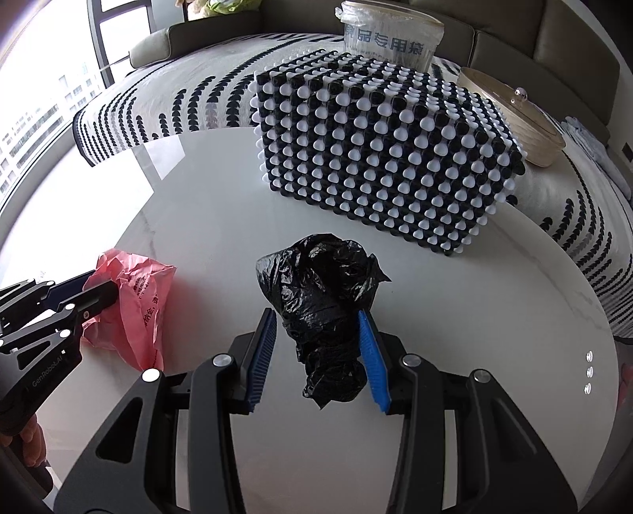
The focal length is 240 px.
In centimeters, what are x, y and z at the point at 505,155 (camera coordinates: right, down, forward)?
(10.9, -5.7, 10.1)

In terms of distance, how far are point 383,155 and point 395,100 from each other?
4.0cm

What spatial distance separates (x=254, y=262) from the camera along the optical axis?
6.98 inches

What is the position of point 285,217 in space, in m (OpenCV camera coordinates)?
(-0.025, -0.031, 0.200)

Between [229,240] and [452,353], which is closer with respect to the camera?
[452,353]

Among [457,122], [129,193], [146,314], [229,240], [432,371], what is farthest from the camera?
[129,193]

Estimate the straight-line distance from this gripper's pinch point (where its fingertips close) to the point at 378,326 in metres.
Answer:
0.05

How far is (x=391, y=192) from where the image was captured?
6.41 inches

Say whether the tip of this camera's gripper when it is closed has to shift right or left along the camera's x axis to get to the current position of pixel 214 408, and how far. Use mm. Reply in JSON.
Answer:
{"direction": "left", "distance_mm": 30}

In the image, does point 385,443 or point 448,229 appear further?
point 448,229

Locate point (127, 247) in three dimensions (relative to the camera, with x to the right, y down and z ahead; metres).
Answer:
(-0.179, -0.007, 0.180)

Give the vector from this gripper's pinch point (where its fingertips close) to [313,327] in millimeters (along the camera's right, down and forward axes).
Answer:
(-2, -2, -17)

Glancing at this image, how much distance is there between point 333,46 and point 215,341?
64.6 cm

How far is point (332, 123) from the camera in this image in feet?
0.45

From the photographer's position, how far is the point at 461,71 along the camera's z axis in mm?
282

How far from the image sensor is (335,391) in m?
0.10

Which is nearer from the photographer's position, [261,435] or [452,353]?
[261,435]

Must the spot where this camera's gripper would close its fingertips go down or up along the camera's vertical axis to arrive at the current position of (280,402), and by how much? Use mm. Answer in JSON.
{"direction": "down", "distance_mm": 54}

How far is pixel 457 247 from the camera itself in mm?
174

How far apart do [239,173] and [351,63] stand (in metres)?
0.15

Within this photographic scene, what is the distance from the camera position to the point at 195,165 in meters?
0.24

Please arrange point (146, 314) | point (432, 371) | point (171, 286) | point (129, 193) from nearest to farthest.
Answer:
1. point (432, 371)
2. point (146, 314)
3. point (171, 286)
4. point (129, 193)

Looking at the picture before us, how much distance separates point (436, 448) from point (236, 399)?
59 millimetres

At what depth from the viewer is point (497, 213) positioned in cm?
21.7

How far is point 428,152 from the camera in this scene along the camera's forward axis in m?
0.13

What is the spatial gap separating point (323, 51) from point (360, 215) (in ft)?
0.53

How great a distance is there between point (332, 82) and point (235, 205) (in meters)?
0.13
